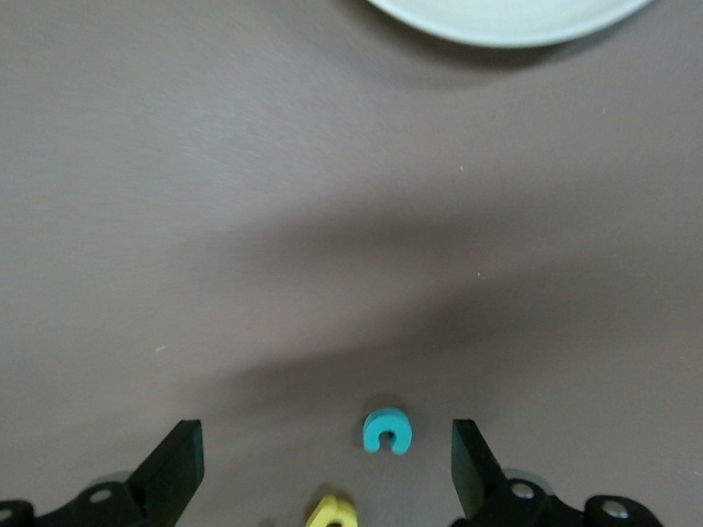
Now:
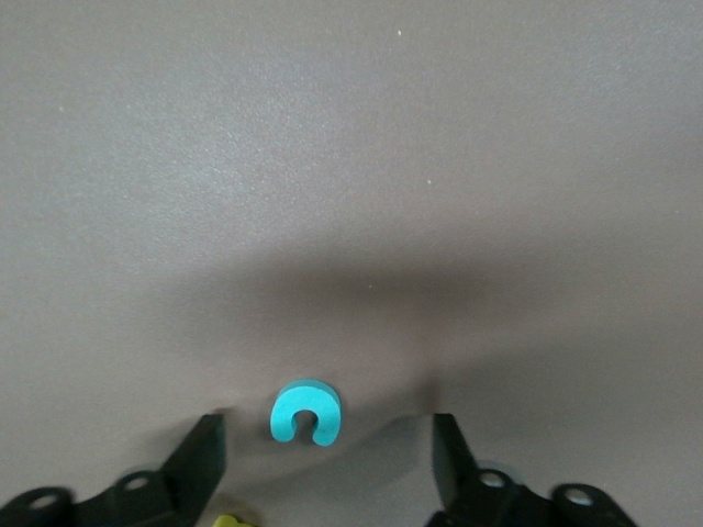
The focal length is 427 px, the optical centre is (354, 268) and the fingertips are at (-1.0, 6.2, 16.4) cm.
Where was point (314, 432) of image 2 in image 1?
[393, 445]
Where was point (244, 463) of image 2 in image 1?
[343, 462]
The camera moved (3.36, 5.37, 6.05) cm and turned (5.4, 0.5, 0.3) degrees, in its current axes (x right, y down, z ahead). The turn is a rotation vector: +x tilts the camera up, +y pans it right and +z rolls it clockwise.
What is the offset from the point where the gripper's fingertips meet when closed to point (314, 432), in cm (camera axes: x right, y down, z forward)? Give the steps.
In image 1: (393, 445)
Lens distortion: small
Corrected for the turn = (393, 445) rotated by (-5.4, -0.5, -0.3) degrees = (392, 494)
Disparity in x = 392 - 314 = 78 px
Pixels from centre = 392 - 354 = 38 px
Depth = (focal length · move right - pixels from centre · move ahead) / disparity = (427 · 3.36 - 38 · 6.05) / 78 = (1434.72 - 229.9) / 78 = 1204.82 / 78 = 15.4 cm
Right of the camera = (x - centre x) · depth / focal length = (314 - 354) · 15.4 / 427 = -1.4 cm
Down from the camera = (y - centre y) · depth / focal length = (432 - 268) · 15.4 / 427 = 5.9 cm
From the fingertips = (right, down, depth) - fingertips = (-1.4, 5.9, 15.4) - (-1.0, 6.2, 16.4) = (-0.4, -0.3, -1.0) cm
Between the fingers? yes
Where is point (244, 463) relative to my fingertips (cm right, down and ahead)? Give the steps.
In image 1: (343, 462)
Lens distortion: small
Corrected for the turn = (343, 462) rotated by (-5.4, -0.5, -0.3) degrees = (340, 513)
Disparity in x = 340 - 244 = 96 px
Pixels from centre = 340 - 354 = -14 px
Depth = (focal length · move right - pixels from centre · move ahead) / disparity = (427 · 3.36 - (-14) · 6.05) / 96 = (1434.72 - (-84.7)) / 96 = 1519.42 / 96 = 15.8 cm
Right of the camera = (x - centre x) · depth / focal length = (244 - 354) · 15.8 / 427 = -4.1 cm
Down from the camera = (y - centre y) · depth / focal length = (463 - 268) · 15.8 / 427 = 7.2 cm
From the fingertips = (right, down, depth) - fingertips = (-4.1, 7.2, 15.8) - (-1.0, 6.2, 16.4) = (-3.1, 1.0, -0.6) cm
Between the fingers? maybe
